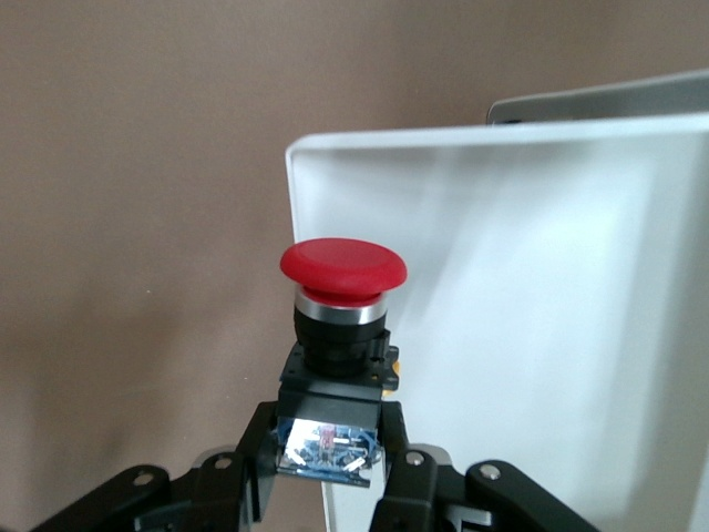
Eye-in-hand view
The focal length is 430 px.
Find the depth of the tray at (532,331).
About 8.4 inches

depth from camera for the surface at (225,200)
About 12.7 inches

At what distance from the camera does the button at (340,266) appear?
About 4.9 inches

